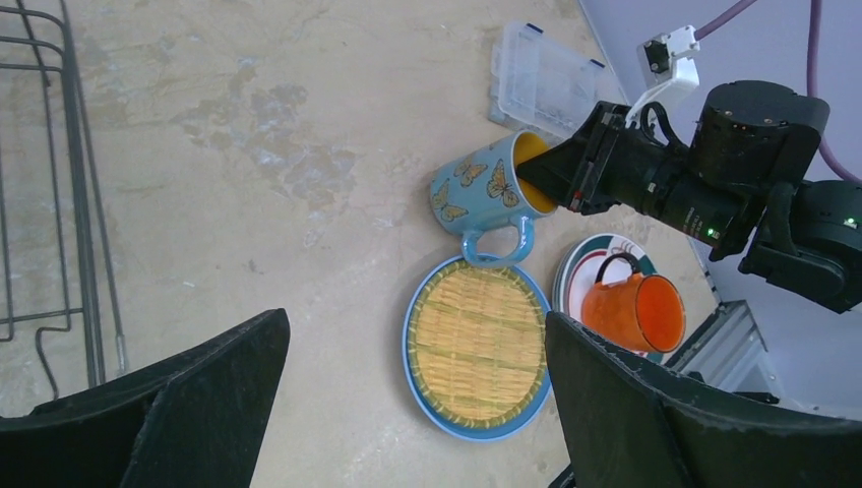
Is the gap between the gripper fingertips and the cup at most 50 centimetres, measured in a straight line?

Yep

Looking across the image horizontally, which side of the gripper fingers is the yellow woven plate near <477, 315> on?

Right

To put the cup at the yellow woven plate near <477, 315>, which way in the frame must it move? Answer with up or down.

Down

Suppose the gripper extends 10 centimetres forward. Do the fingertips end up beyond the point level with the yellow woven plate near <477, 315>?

Nope

